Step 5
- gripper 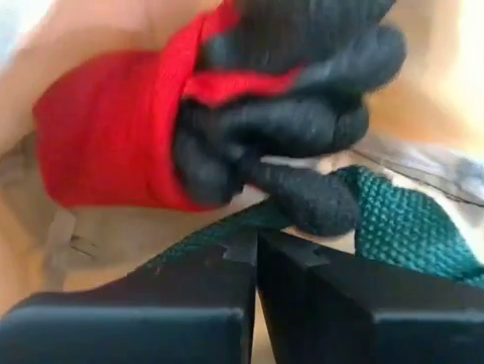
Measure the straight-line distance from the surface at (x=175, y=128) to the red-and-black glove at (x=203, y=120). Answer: ~1.2 centimetres
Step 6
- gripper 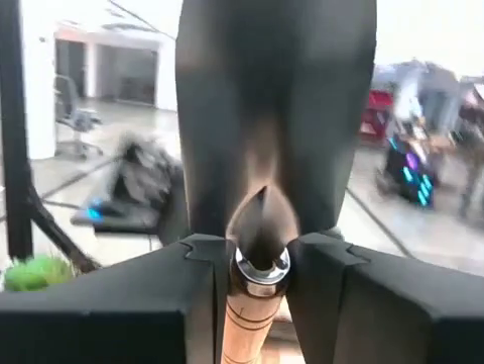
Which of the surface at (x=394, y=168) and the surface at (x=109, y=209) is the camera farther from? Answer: the surface at (x=394, y=168)
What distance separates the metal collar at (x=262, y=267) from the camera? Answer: ~9.3 centimetres
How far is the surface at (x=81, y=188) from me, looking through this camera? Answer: ~334.6 centimetres
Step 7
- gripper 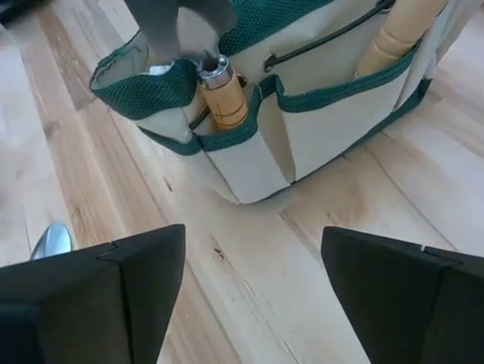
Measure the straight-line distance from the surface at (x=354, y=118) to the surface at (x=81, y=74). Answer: ~33.4 centimetres
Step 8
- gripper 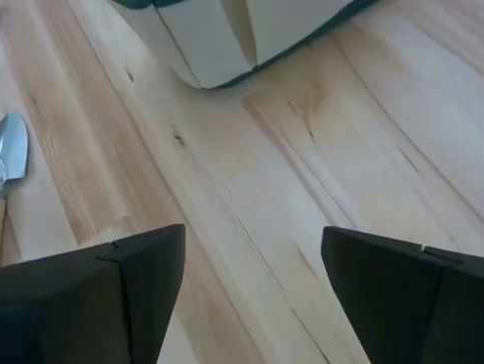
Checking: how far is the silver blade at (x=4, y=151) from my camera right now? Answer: ~26.1 centimetres
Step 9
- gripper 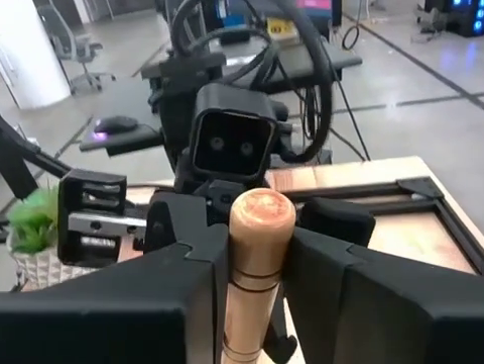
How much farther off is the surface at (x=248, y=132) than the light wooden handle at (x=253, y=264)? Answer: ~9.8 centimetres
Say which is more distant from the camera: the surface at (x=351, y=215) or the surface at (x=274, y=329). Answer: the surface at (x=351, y=215)
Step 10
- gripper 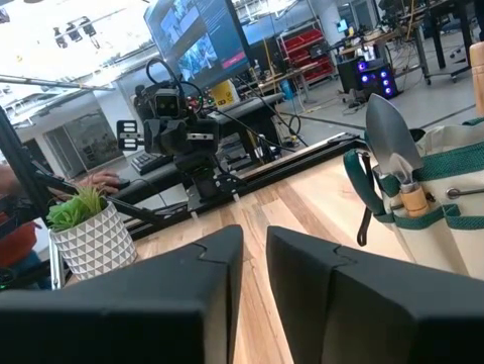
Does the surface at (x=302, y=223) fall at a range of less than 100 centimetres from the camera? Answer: yes
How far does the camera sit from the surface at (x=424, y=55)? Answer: ~497.9 centimetres
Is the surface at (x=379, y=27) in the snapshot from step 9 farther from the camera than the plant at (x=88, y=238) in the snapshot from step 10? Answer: yes
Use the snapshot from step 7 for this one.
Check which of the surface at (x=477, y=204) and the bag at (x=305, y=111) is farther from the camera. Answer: the surface at (x=477, y=204)
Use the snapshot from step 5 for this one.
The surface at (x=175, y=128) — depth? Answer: ~10.7 centimetres
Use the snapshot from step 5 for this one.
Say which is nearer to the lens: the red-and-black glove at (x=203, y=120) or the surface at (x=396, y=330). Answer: the surface at (x=396, y=330)
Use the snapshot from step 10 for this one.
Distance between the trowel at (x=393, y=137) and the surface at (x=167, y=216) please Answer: ~60.1 centimetres
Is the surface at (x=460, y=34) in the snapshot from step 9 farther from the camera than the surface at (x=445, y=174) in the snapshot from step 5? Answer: yes
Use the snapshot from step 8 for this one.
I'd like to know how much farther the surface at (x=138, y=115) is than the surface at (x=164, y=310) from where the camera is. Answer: ~16.5 centimetres
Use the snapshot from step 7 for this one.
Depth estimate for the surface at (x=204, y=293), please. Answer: ~23.0 centimetres
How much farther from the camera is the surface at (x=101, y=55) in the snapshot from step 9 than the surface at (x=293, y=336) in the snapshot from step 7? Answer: 478.3 centimetres
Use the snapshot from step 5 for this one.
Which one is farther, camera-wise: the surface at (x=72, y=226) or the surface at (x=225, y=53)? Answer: the surface at (x=72, y=226)
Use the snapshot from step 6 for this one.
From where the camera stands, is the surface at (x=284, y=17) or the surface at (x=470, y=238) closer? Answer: the surface at (x=284, y=17)
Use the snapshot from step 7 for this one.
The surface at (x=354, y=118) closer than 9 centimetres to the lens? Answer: no
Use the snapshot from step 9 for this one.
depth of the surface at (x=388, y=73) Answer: ~362.5 centimetres
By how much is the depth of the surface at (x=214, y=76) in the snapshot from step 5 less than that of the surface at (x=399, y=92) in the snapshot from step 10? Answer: 497.8 centimetres
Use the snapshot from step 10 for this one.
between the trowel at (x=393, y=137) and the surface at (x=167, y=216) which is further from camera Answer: the surface at (x=167, y=216)
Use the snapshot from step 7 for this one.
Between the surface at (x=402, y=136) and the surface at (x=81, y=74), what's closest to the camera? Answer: the surface at (x=402, y=136)
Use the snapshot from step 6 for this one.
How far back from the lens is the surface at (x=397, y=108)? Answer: ~517.4 centimetres
